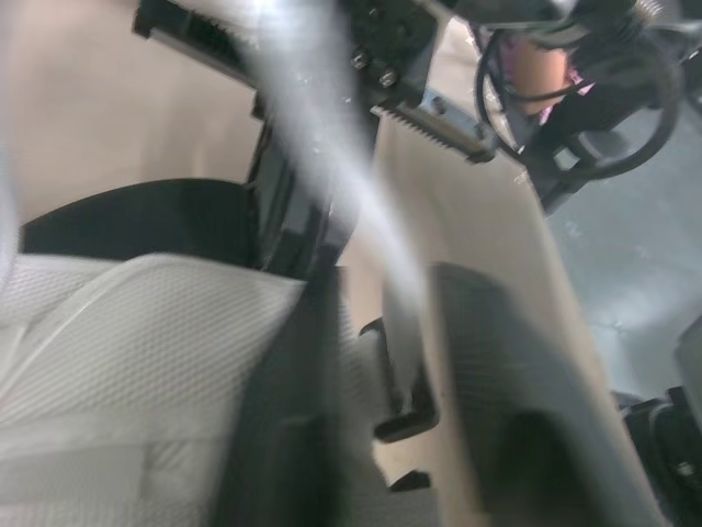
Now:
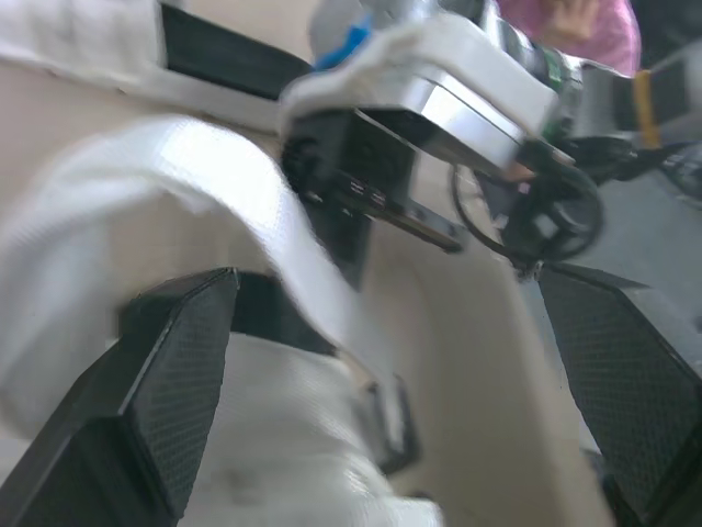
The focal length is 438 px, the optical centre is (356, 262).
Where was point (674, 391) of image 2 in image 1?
on the gripper
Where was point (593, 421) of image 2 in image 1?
on the gripper
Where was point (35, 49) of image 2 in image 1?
out of view
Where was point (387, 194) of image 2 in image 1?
[397, 74]
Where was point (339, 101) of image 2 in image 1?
out of view
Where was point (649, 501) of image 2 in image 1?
on the gripper
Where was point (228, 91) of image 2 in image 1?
out of view
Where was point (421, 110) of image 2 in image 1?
out of view
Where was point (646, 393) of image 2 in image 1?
on the gripper
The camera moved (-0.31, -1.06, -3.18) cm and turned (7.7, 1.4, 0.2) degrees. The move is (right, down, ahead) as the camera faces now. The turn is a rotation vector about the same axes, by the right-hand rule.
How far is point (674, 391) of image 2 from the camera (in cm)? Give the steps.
In image 1: it moves with the camera, so can't triangulate
Depth ≈ 6.0 cm
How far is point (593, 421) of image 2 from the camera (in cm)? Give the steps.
In image 1: it moves with the camera, so can't triangulate
Depth ≈ 7.9 cm
